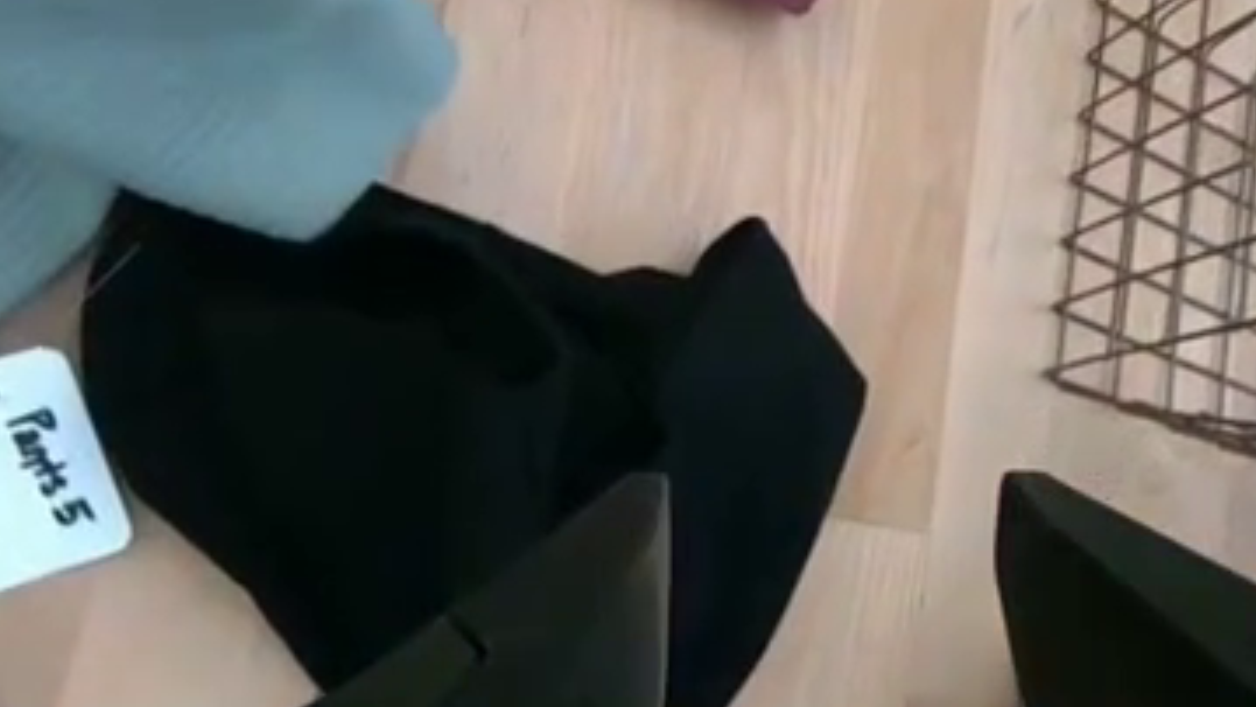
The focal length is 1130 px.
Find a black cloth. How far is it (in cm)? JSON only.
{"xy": [376, 390], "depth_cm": 24.8}
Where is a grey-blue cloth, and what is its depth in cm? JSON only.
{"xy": [166, 40], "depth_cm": 21.8}
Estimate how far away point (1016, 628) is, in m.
0.10
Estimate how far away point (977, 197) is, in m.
0.40
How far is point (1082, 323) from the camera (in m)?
0.41
